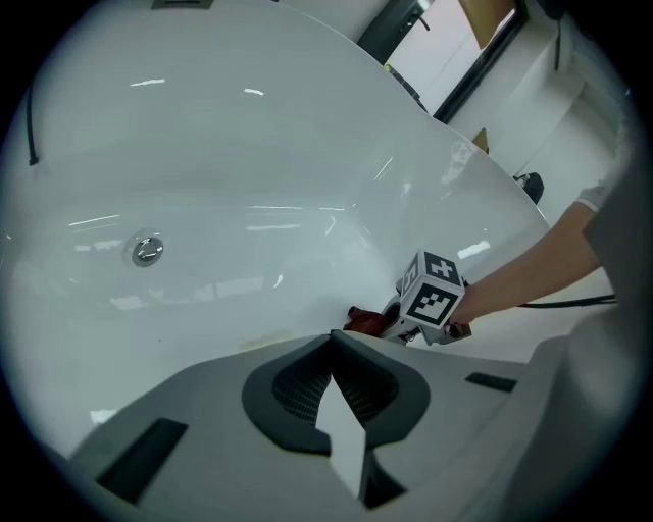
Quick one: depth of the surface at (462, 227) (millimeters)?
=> That's 323mm.
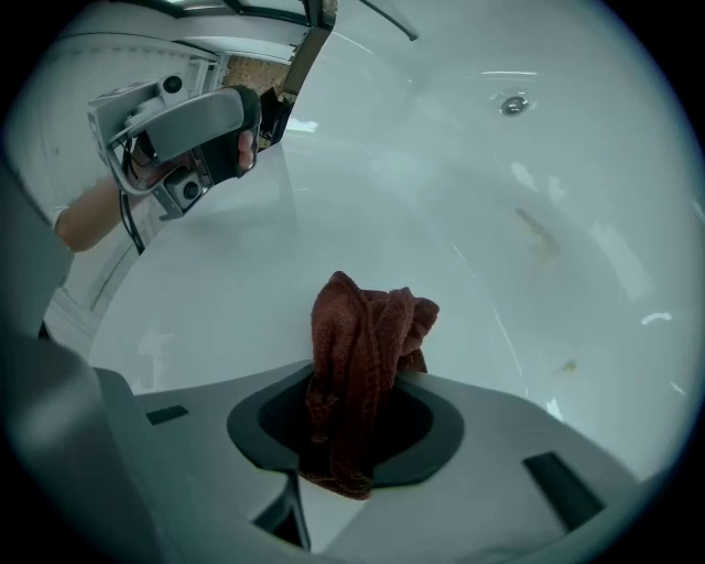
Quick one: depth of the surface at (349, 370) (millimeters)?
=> That's 79mm.
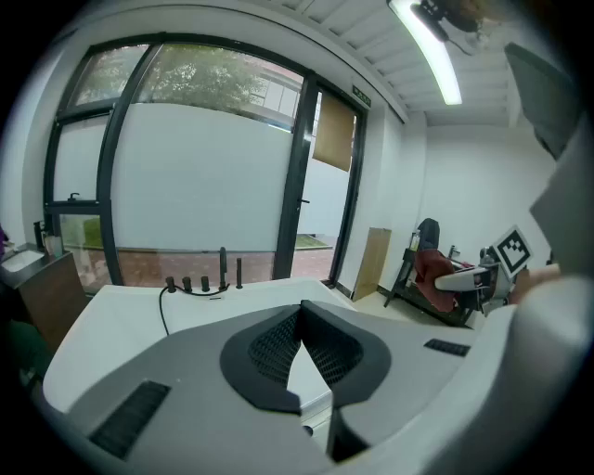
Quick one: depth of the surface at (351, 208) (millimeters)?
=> That's 1744mm.
